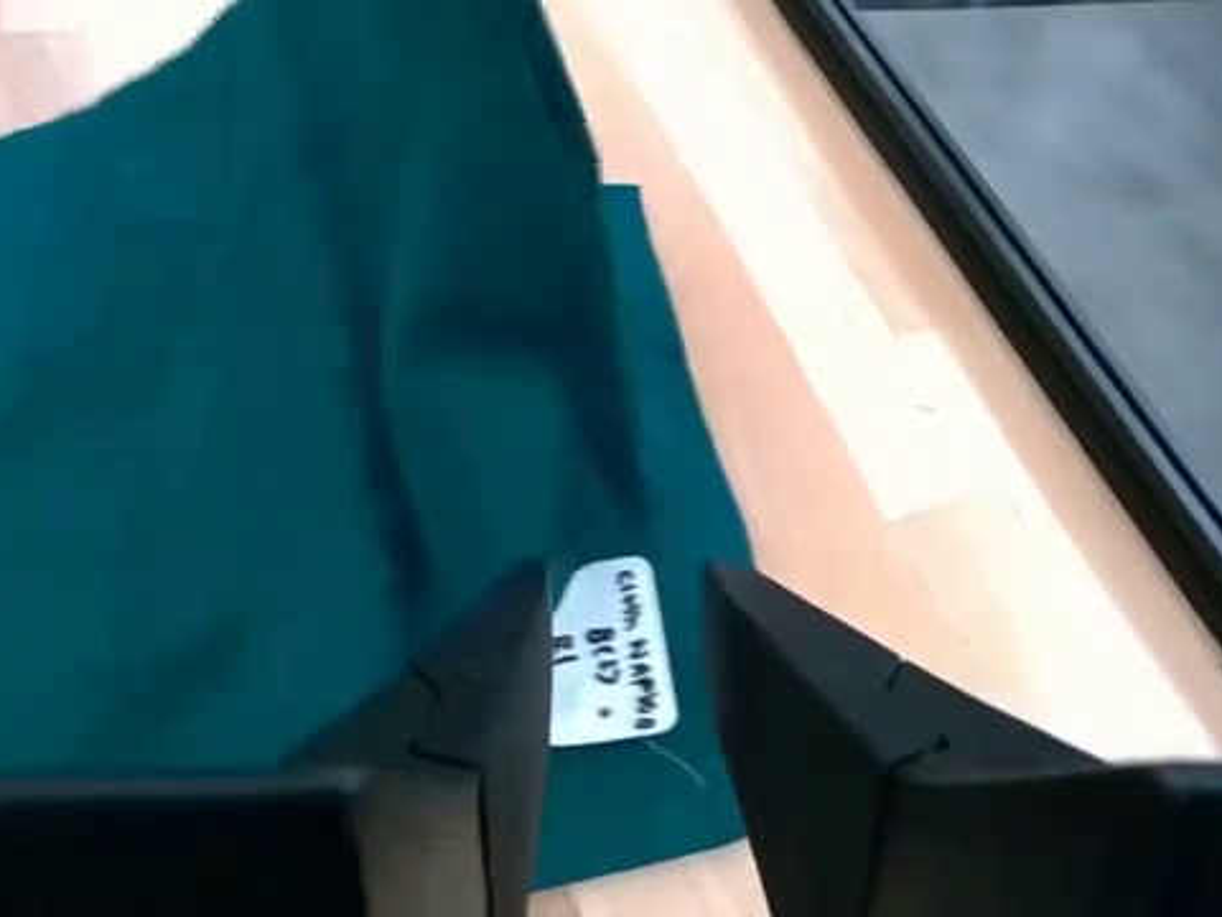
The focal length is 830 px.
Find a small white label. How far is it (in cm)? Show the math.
Pixel: (602, 655)
Edge pixels: (594, 564), (616, 738)
Apparent span = sqrt((616 - 594)**2 + (738 - 564)**2) = 175 px
Physical span ~ 4.8 cm
Depth = focal length * physical span / apparent span = 830 * 4.8 / 175 = 22.8 cm
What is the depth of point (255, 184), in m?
0.27
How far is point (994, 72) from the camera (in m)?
2.09
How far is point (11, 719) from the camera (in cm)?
18.6
